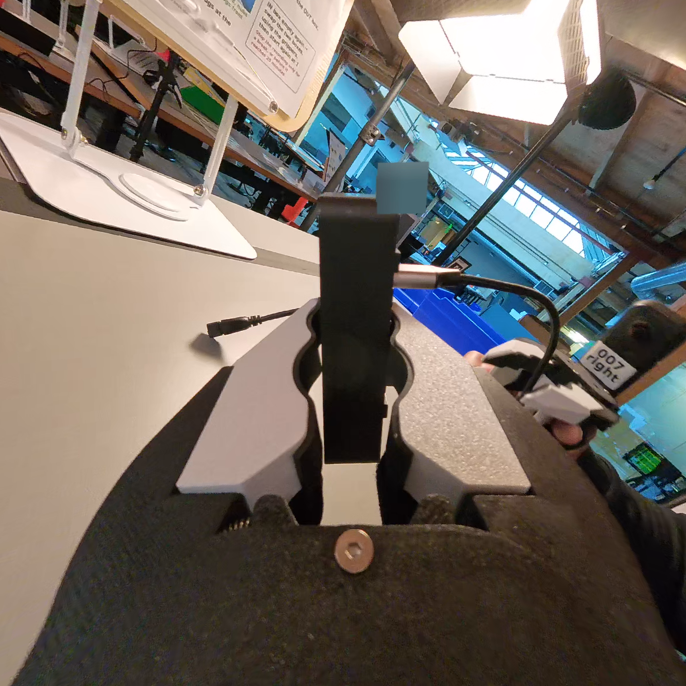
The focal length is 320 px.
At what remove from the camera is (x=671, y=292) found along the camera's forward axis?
15.225 ft

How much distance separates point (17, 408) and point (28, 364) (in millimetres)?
26

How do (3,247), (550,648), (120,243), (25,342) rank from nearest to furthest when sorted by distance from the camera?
(550,648)
(25,342)
(3,247)
(120,243)

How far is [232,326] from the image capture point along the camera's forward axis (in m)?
0.262

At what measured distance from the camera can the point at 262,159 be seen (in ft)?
6.654

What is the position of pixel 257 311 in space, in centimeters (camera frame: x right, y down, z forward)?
(-8.8, -3.4, 33.2)

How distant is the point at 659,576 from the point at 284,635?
550 mm

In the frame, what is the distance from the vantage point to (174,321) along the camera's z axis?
246mm

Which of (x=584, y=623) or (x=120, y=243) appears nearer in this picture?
(x=584, y=623)

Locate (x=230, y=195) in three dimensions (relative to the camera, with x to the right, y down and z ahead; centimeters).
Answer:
(-131.7, -174.2, 373.3)

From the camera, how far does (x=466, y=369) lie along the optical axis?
91 millimetres

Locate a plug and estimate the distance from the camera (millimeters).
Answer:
(420,274), 131 millimeters

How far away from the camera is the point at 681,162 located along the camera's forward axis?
3.484m

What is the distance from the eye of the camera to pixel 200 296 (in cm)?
29.1

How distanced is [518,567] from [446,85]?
0.858m

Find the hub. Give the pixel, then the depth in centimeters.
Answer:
(355, 324), 10.6 centimeters

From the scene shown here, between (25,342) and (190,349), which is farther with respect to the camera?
(190,349)

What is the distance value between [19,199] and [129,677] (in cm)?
32.2

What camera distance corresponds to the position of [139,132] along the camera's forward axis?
4.258ft
